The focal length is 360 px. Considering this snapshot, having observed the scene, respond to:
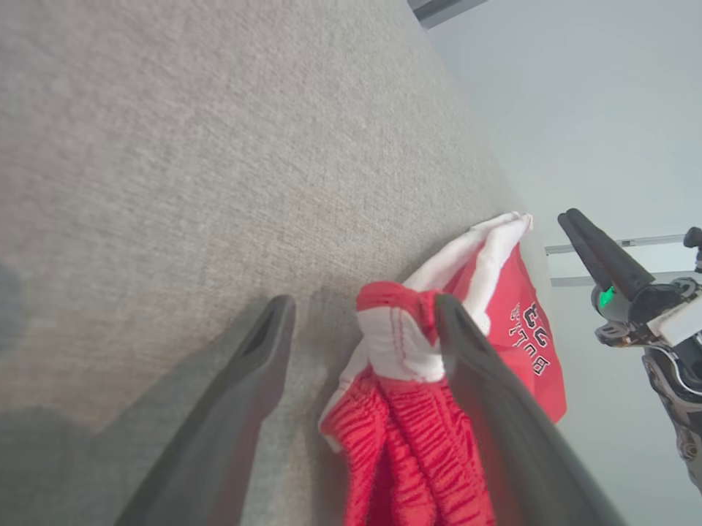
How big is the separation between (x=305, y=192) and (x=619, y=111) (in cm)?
74.2

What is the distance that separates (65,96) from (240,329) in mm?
73

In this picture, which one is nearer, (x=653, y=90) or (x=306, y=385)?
(x=306, y=385)

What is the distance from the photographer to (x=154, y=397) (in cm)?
9.1

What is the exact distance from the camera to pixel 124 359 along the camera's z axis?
87mm

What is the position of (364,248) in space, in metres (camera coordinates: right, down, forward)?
(0.007, -0.007, 0.181)

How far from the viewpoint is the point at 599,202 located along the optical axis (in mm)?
909

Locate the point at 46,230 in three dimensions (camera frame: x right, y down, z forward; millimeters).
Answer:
(-64, -7, 77)

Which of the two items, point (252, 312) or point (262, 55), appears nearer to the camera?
point (252, 312)

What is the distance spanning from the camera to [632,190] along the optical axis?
0.845m

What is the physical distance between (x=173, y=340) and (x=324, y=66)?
0.457 ft

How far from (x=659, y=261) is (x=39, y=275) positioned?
53.97 inches

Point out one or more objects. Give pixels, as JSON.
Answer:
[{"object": "garment", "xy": [400, 437]}]

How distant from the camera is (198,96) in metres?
0.113

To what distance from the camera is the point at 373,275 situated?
183 millimetres

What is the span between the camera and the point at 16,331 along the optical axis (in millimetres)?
71

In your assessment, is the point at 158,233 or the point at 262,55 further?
the point at 262,55

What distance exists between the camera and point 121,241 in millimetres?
89
